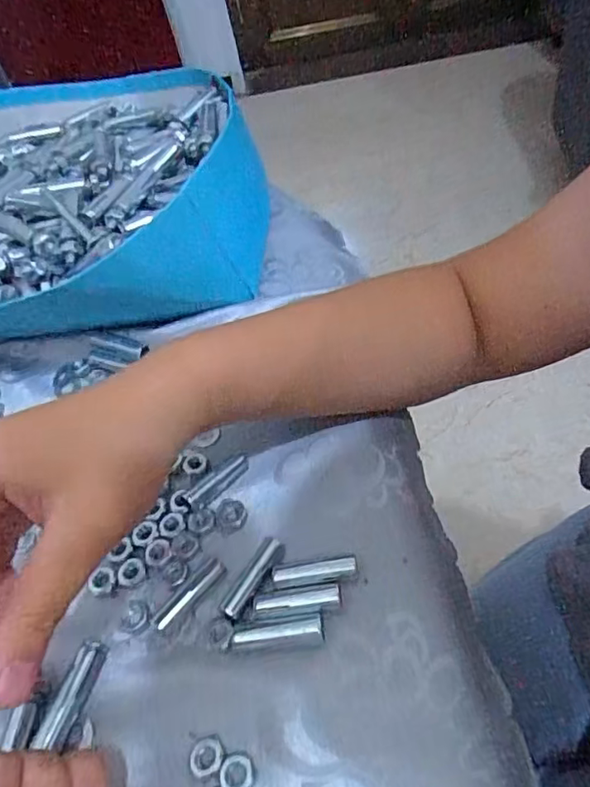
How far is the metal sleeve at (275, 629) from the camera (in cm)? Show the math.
Edges: (228, 642), (323, 628)
Physical size ~ 4.2 cm
Size in pixels = sqrt((323 - 228)**2 + (642 - 628)**2) = 96 px
Focal length ~ 560 px
Distance = focal length * physical size / size in pixels = 560 * 4.2 / 96 = 24.5 cm
